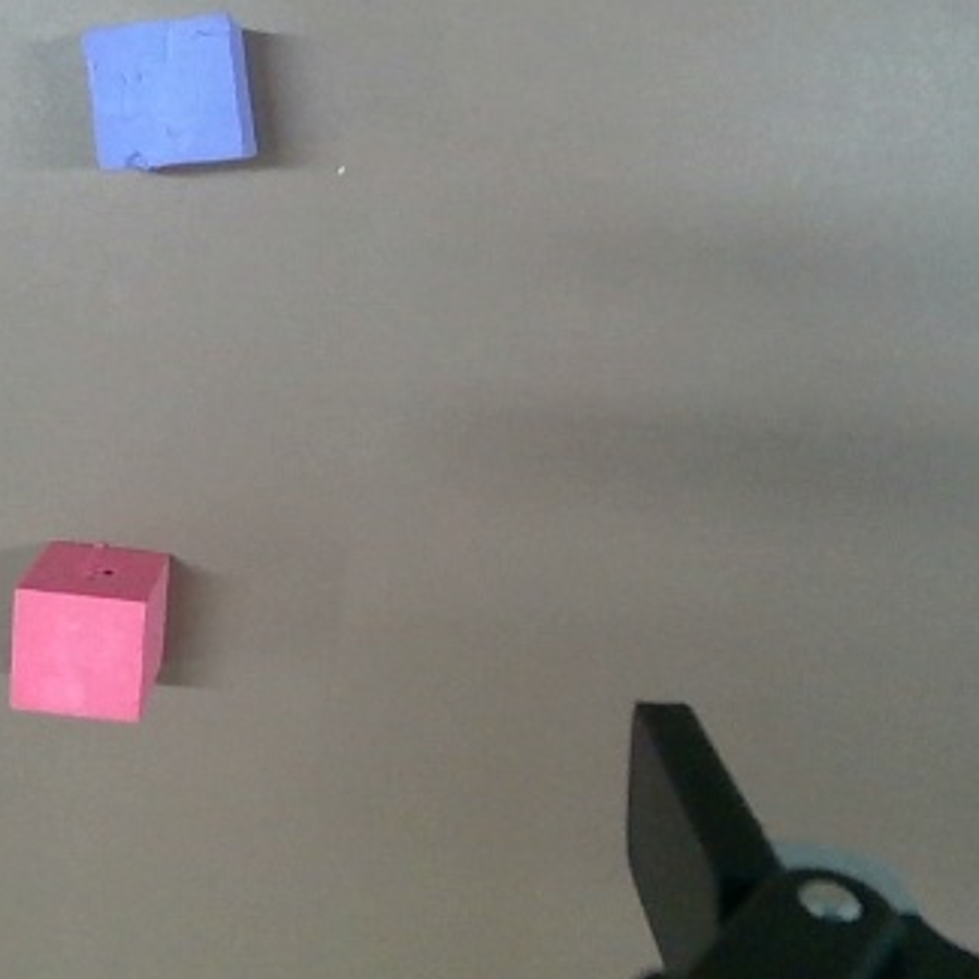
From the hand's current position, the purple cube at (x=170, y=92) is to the left.
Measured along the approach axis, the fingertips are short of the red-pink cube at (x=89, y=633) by 0.35 meters.
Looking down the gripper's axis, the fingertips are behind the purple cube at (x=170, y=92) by 0.34 meters.
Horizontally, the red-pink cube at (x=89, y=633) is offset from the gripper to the left.
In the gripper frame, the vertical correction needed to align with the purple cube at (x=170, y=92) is 0.13 meters up.
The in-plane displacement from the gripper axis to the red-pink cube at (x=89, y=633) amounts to 0.11 meters left and 0.11 meters down.
